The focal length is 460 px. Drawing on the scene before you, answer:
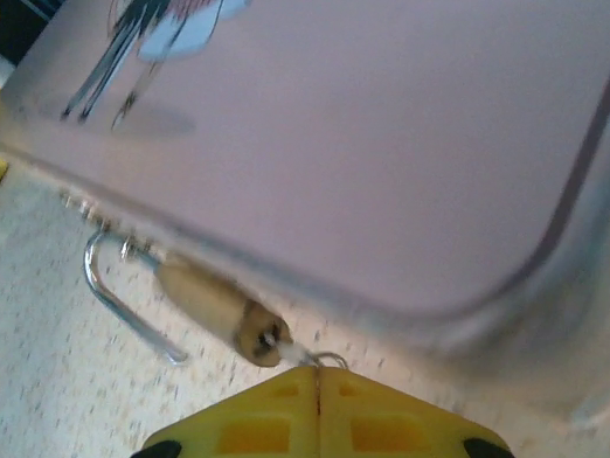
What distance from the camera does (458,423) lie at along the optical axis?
0.221ft

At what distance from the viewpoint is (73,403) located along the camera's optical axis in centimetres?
21.5

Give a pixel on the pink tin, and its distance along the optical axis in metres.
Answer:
(406,89), 0.063 metres

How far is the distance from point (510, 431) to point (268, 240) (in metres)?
0.087

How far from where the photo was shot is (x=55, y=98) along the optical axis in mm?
153

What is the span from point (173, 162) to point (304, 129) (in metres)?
0.032

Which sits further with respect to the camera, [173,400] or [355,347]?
[173,400]

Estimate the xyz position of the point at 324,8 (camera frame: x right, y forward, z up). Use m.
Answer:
(0.004, 0.084, 0.041)

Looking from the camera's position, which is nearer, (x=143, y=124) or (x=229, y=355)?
(x=143, y=124)

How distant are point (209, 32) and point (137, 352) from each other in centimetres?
15.1

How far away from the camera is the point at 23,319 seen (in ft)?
0.917

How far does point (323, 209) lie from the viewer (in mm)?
62

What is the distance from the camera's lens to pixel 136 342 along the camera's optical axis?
0.209 m

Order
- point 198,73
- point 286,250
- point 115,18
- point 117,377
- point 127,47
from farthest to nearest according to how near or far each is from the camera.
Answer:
point 117,377, point 115,18, point 127,47, point 198,73, point 286,250

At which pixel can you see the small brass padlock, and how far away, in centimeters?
(212, 309), 9.6 centimeters

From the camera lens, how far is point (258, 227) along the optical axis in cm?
6.8

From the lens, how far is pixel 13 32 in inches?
23.87

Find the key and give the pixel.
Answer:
[291, 349]

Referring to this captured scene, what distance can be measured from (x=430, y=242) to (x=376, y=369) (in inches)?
3.85

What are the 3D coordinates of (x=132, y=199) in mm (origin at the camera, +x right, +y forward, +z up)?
(-35, 92, 6)
